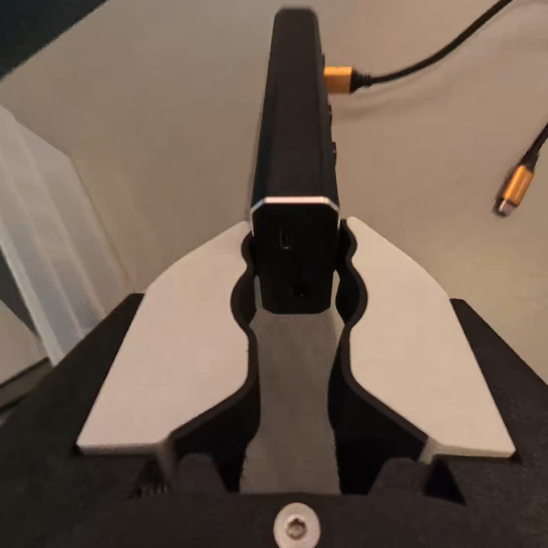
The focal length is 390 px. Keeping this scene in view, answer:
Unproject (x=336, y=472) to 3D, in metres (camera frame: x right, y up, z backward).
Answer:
(0.038, -0.113, -0.231)

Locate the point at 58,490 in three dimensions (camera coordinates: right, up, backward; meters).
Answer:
(-0.030, -0.031, -0.061)

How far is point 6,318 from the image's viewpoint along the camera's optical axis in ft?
0.902

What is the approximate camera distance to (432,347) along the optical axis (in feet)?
0.260

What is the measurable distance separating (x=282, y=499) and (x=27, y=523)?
3.4 cm

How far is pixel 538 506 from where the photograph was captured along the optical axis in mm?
55

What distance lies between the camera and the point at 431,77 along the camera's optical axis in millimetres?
229

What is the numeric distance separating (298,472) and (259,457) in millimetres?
25

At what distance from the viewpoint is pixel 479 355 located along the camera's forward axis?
7.7 cm

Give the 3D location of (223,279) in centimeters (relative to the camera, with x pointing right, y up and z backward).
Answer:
(-1.2, -0.1, -10.0)

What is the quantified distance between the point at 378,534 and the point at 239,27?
286 millimetres

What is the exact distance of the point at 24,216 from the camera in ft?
0.608

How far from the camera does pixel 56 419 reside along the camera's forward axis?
70 millimetres

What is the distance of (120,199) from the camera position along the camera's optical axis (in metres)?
0.265

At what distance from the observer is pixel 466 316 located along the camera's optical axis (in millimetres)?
86
